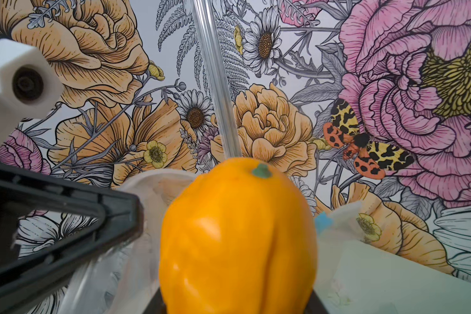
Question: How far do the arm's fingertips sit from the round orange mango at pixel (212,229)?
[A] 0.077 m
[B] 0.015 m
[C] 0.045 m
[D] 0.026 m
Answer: [C] 0.045 m

